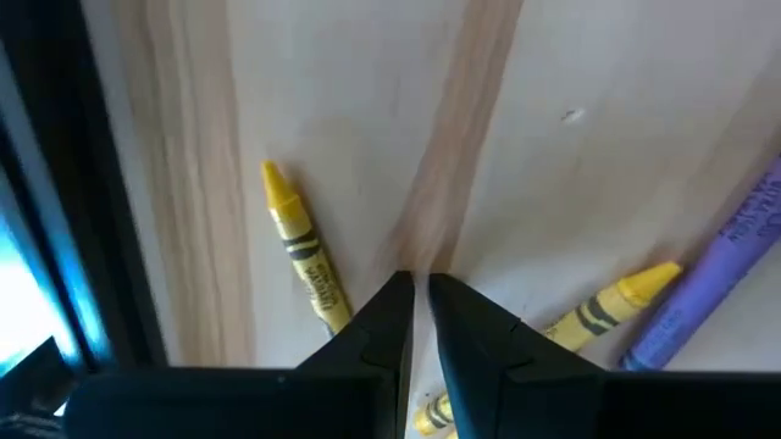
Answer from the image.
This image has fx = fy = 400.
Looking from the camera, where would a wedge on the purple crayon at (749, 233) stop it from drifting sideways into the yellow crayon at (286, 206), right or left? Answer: Left.
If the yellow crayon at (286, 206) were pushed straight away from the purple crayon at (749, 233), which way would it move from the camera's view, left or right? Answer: Left.
